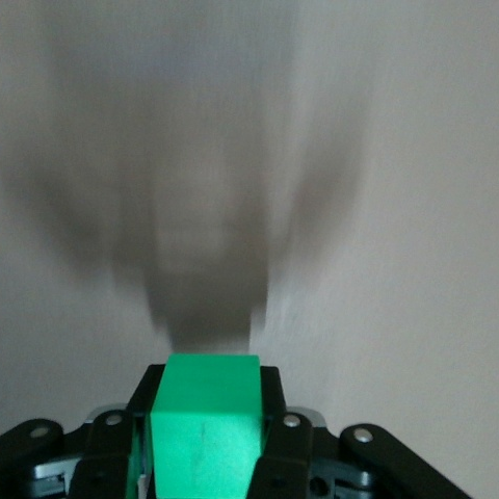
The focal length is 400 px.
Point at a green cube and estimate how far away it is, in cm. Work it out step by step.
Position in the image: (205, 426)
Endpoints: (148, 426), (262, 426)
Size in the image = 262 - 148 = 114 px
Real size ≈ 3.4 cm
Distance = focal length * real size / size in the image = 400 * 3.4 / 114 = 11.9 cm
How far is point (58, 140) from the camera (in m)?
0.16
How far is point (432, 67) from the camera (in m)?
0.14
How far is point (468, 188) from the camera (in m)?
0.16
